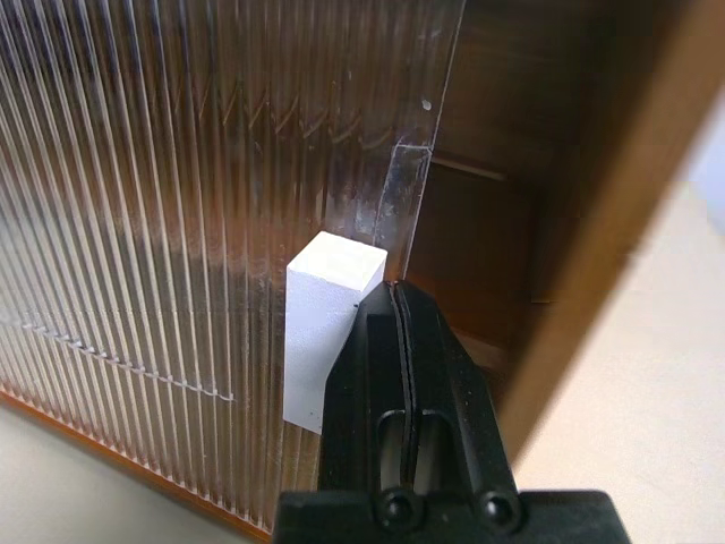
what is distance of the surface at x=32, y=211 to the camera
1. 20.8 cm
2. 14.2 cm
3. 9.6 cm
4. 30.6 cm
2.
Which is at a greater distance from the camera, the surface at x=278, y=399 or the door handle seen at x=331, y=329?
1. the door handle seen at x=331, y=329
2. the surface at x=278, y=399
2.
what depth is the surface at x=272, y=92 at
1. 9.4 cm
2. 19.8 cm
3. 2.1 cm
4. 4.4 cm
1.
Please estimate how far the door handle seen at x=331, y=329 lies from the surface at x=278, y=399.
1. 1.8 cm
2. 2.8 cm
3. 4.4 cm
3.
The surface at x=522, y=340 is it farther from camera than the surface at x=242, y=322?
1. Yes
2. No
2.
I need the depth offset of the surface at x=119, y=341 relative to the surface at x=238, y=71, please.
1. 1.1 cm
2. 11.3 cm
3. 5.3 cm
4. 2.5 cm
3.
